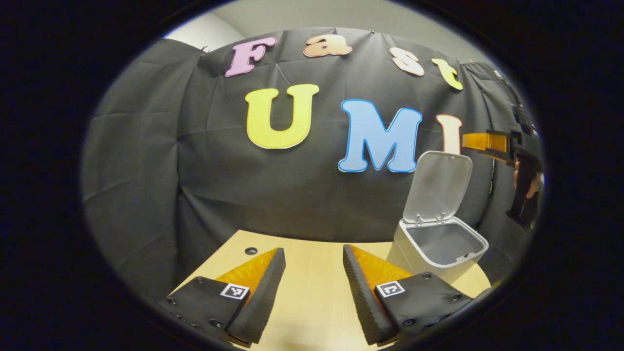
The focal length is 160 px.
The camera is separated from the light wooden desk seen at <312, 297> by thirty-five centimetres.
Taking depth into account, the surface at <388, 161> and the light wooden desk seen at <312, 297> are sixty-one centimetres apart.
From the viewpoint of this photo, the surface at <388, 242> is sixty-three centimetres away.
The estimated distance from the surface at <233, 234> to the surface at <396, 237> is seventy-three centimetres.
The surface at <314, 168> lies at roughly sixty centimetres from the camera.
